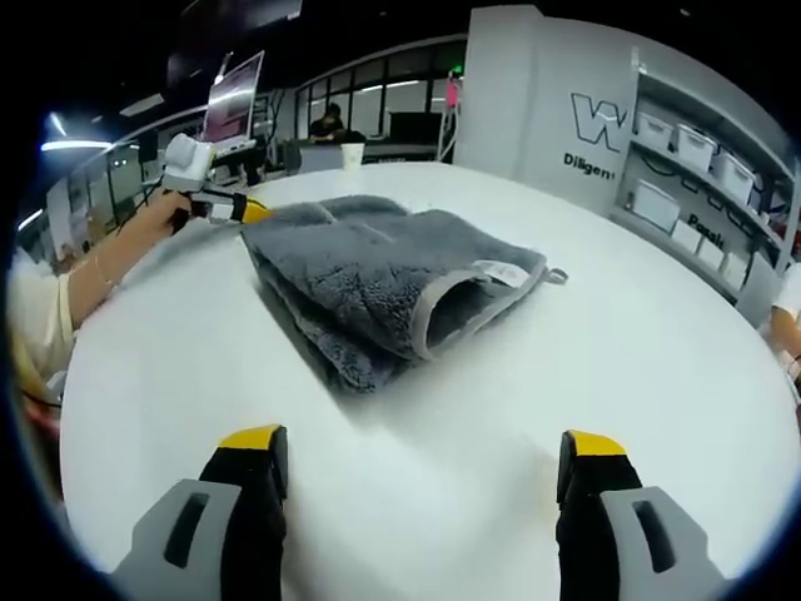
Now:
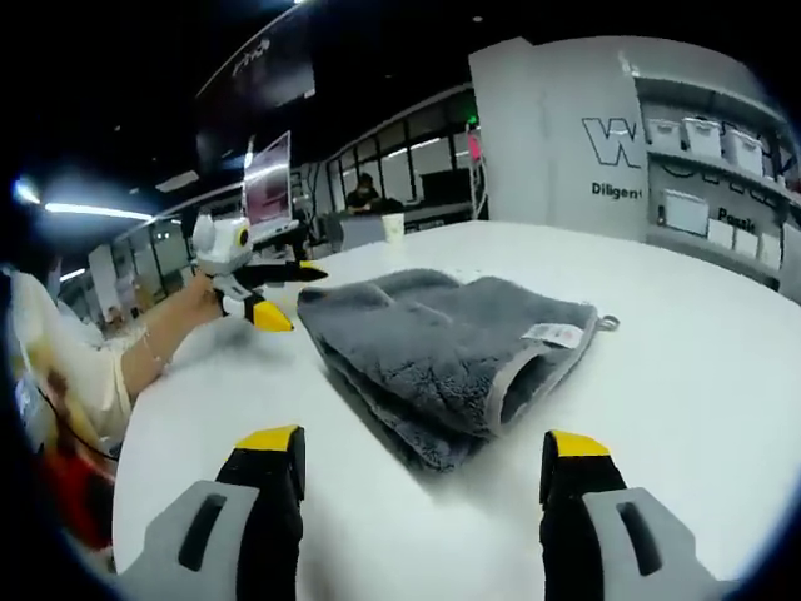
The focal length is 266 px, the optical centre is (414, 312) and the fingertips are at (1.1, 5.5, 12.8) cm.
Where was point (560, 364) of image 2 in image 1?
[499, 299]
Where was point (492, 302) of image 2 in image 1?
[440, 234]
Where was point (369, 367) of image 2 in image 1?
[297, 275]
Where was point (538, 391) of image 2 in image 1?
[473, 320]
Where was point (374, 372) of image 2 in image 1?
[301, 280]
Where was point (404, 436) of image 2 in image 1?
[325, 350]
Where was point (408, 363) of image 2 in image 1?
[336, 269]
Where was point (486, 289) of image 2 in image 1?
[435, 222]
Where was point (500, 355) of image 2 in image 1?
[433, 268]
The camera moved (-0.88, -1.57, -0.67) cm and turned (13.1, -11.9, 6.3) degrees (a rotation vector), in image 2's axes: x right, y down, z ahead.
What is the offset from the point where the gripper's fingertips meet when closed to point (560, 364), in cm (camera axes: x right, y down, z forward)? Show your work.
Match in image 1: (499, 299)
Lens distortion: too large to triangulate
Depth by eye: about 16.7 cm
Right of the camera: about 10.4 cm
Down from the camera: about 3.7 cm
Offset = (right, down, depth) - fingertips = (10.4, 3.7, 16.7) - (1.1, 5.5, 12.8) = (9.3, -1.8, 3.9) cm
Would closing now pinch that exact spot? no
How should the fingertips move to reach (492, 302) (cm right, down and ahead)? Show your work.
Match in image 1: (440, 234)
Lens distortion: too large to triangulate
Depth by eye: about 29.2 cm
Right of the camera: about 8.8 cm
Down from the camera: about -1.2 cm
Offset = (right, down, depth) - fingertips = (8.8, -1.2, 29.2) - (1.1, 5.5, 12.8) = (7.7, -6.7, 16.4) cm
Would closing now pinch that exact spot? no
